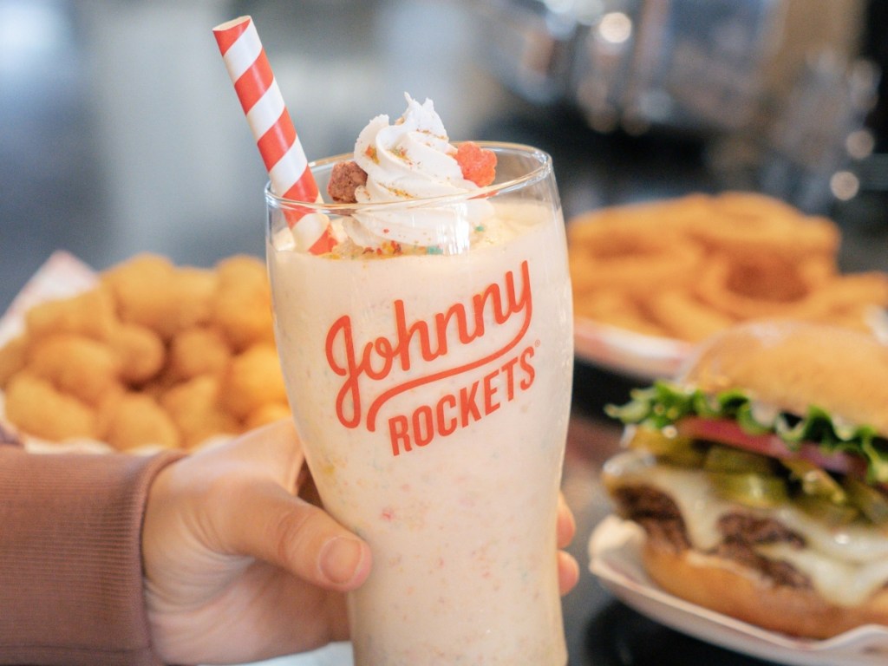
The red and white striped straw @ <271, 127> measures one centimetre across.
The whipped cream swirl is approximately four centimetres in width.
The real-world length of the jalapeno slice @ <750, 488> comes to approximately three centimetres.
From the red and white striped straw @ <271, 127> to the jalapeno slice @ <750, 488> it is twenty-six centimetres.
